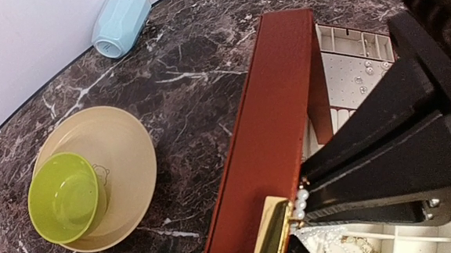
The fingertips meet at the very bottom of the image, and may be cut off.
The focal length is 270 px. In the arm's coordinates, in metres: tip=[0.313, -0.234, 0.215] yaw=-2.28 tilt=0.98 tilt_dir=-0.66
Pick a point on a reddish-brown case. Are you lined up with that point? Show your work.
Reddish-brown case: at (284, 89)
Going straight down, the gripper lands at: (231, 248)
Gap right in the image: about 0.025 m
Gap up in the image: about 0.061 m
Image right, in the arm's axes = (cos(yaw), sin(yaw)) = (cos(-2.28), sin(-2.28)) = (-0.651, -0.759)
Image up, in the arm's axes = (-sin(yaw), cos(yaw)) = (0.759, -0.651)
Move = gap right * image right + gap up * image up = 0.025 * (-0.651, -0.759) + 0.061 * (0.759, -0.651) = (0.030, -0.059) m
New position = tip + move = (0.313, -0.234) + (0.030, -0.059) = (0.343, -0.293) m
Distance to move = sqrt(0.030^2 + (-0.059)^2) = 0.066 m
Lined up (within 0.02 m)? 0.066 >= 0.02, so no
